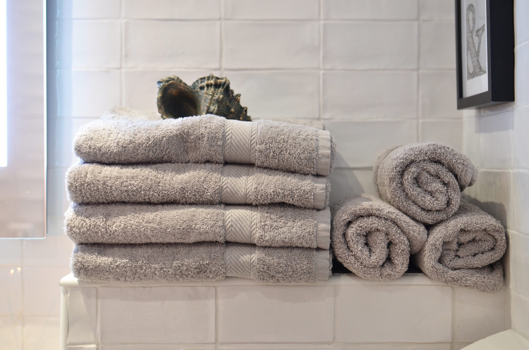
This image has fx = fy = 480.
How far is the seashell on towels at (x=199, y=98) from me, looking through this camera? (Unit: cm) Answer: The camera is 68.0 cm from the seashell on towels at (x=199, y=98).
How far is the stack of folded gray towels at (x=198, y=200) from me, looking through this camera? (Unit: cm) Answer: The camera is 60.0 cm from the stack of folded gray towels at (x=198, y=200).
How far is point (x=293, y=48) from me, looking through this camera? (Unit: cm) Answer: The camera is 80.1 cm from point (x=293, y=48).
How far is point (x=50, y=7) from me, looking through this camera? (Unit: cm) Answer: The camera is 79.6 cm from point (x=50, y=7).
